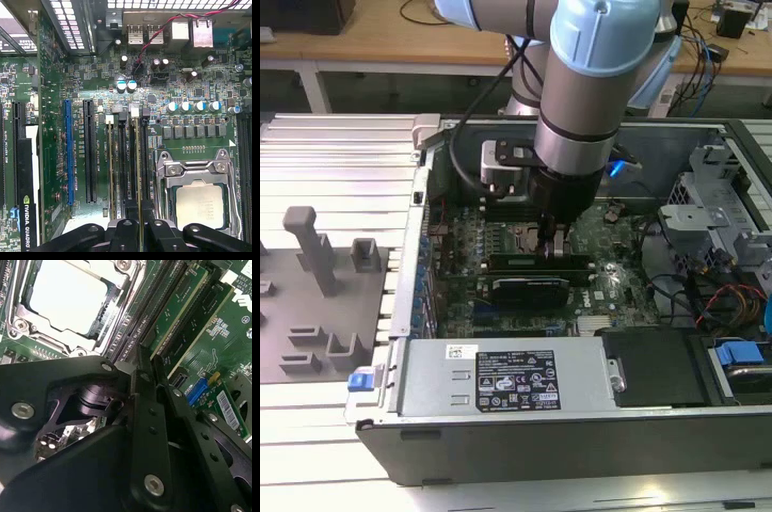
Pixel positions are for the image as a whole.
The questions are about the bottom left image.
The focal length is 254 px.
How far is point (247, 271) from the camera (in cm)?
15.2
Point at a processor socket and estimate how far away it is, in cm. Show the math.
Location: (77, 290)
Opposite edges: (15, 277), (131, 302)
Span in pixels = sqrt((131 - 15)^2 + (302 - 277)^2) = 119 px
Physical span ≈ 7.6 cm
Depth = focal length * physical span / span in pixels = 254 * 7.6 / 119 = 16.2 cm
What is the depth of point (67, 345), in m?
0.183
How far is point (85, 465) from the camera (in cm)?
7.0
